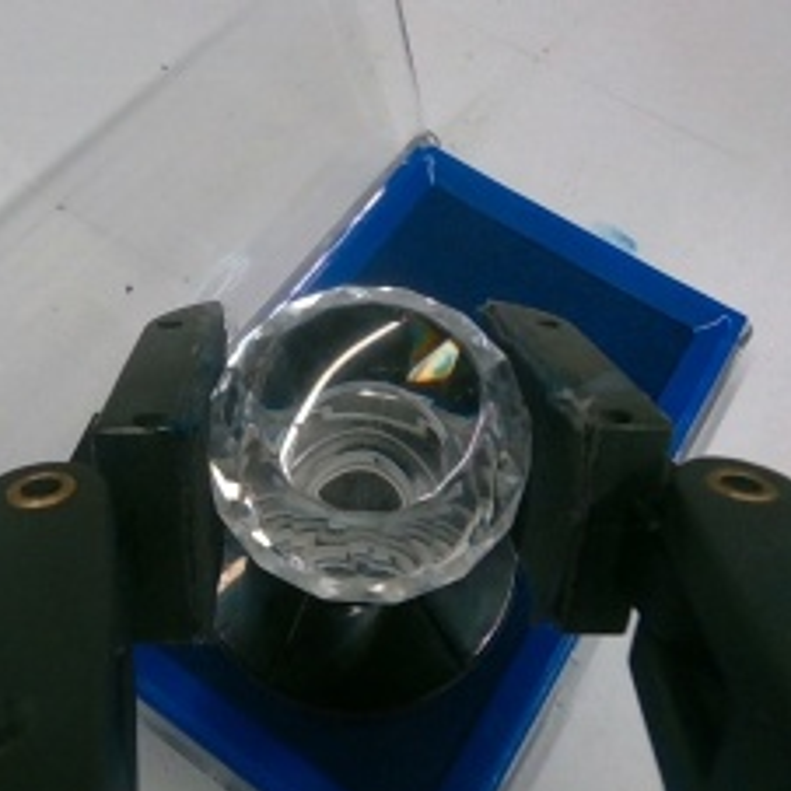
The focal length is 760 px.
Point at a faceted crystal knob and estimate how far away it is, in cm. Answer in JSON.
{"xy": [369, 446], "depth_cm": 10.0}
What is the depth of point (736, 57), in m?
0.22
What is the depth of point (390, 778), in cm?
12.1
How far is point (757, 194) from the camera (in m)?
0.20
